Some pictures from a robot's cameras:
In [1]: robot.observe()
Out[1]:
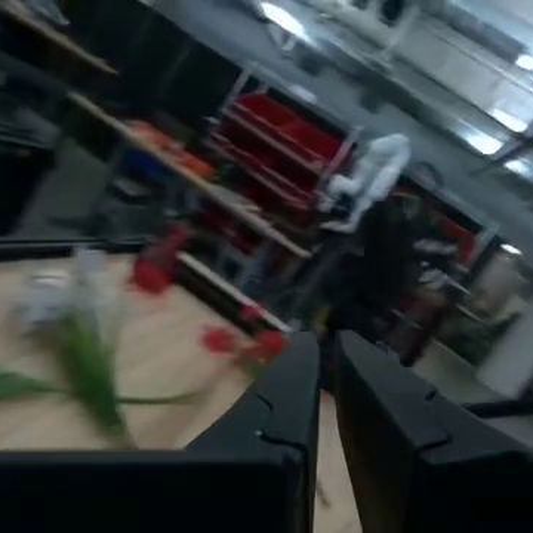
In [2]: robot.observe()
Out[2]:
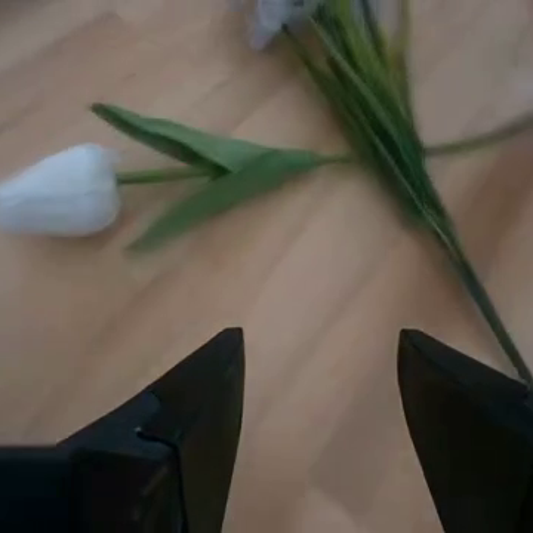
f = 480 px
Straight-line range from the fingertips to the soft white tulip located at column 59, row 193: 0.12 m.
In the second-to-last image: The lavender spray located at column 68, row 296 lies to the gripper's left.
